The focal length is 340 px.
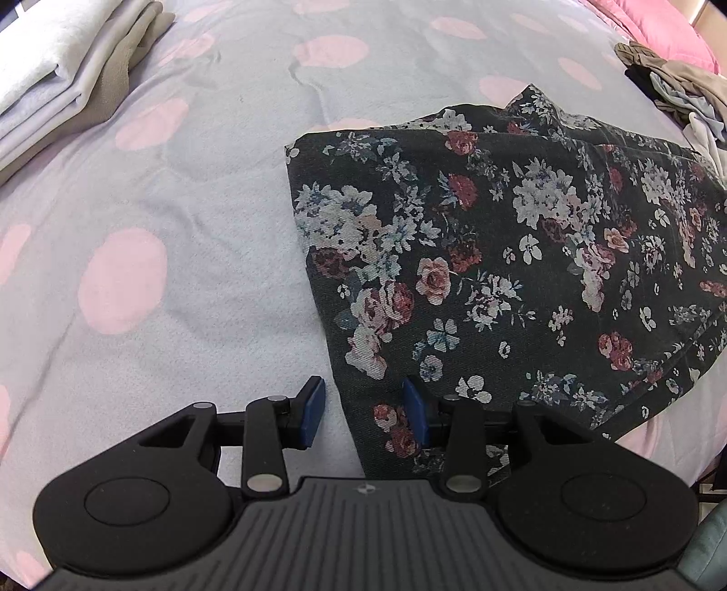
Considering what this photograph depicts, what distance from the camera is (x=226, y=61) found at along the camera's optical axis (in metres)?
0.245

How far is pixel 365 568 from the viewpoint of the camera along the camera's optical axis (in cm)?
4.0

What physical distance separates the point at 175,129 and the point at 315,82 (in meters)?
0.120

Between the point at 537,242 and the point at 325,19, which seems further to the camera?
the point at 325,19

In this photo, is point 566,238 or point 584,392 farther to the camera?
point 566,238

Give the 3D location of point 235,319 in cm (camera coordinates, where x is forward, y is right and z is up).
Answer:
(16.6, -6.9, -0.9)

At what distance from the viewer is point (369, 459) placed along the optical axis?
0.142 meters

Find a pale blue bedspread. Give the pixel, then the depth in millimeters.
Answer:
(218, 191), 192 millimeters

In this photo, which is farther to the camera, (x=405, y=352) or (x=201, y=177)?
(x=201, y=177)

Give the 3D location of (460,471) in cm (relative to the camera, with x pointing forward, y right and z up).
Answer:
(6.3, 2.0, -3.6)

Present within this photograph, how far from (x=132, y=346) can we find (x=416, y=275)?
6.40 inches

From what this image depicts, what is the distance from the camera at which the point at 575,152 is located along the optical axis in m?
0.189

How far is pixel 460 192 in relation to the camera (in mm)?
174

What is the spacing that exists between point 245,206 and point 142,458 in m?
0.163

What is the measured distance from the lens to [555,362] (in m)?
0.163

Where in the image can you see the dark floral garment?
[491,255]

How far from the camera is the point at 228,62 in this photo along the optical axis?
24.4cm

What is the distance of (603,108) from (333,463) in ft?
1.445

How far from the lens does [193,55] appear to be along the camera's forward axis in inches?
9.90
